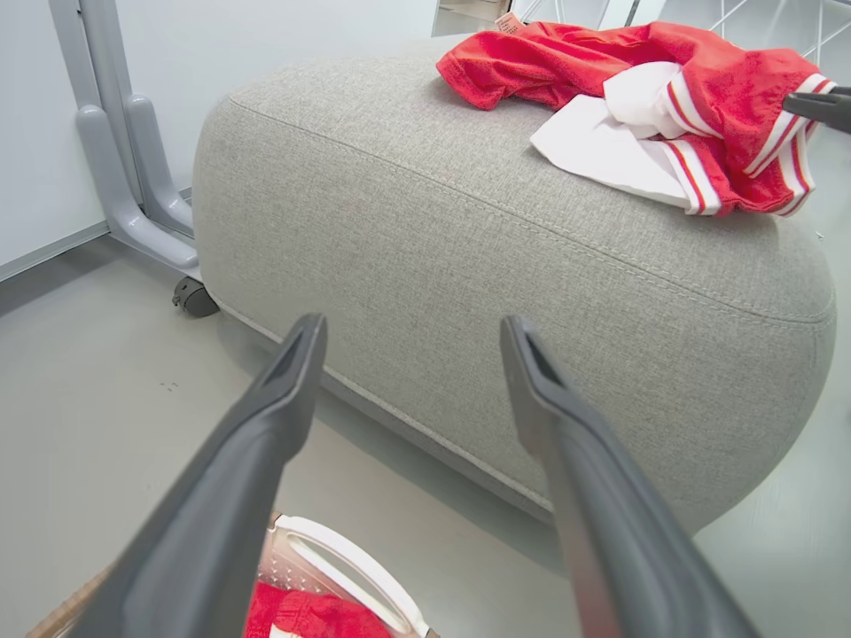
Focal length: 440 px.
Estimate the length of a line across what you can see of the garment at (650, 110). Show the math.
True size ≈ 25.1 cm
Edge pixels: (438, 61), (805, 146)
Apparent size = sqrt((805 - 438)^2 + (146 - 61)^2) = 377 px
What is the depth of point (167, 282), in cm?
63.9
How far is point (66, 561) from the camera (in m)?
0.36
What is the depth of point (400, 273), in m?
0.32
